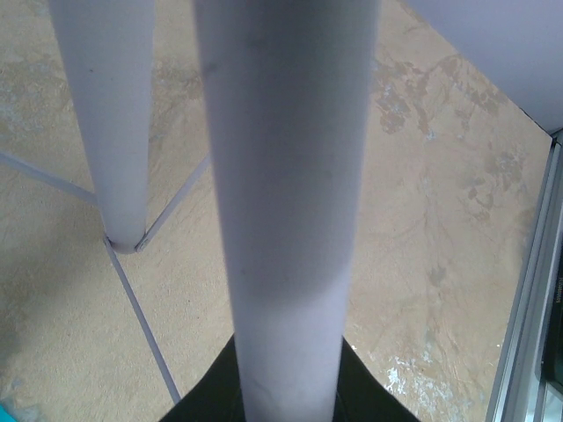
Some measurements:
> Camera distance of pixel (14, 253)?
19.7 centimeters
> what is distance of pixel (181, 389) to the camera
20.4 centimeters
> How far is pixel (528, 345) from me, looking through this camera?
32.5 centimeters
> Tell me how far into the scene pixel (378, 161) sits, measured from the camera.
33.5 centimeters
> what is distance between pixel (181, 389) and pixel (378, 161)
25.6 centimeters
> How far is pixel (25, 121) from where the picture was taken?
22.5 centimeters
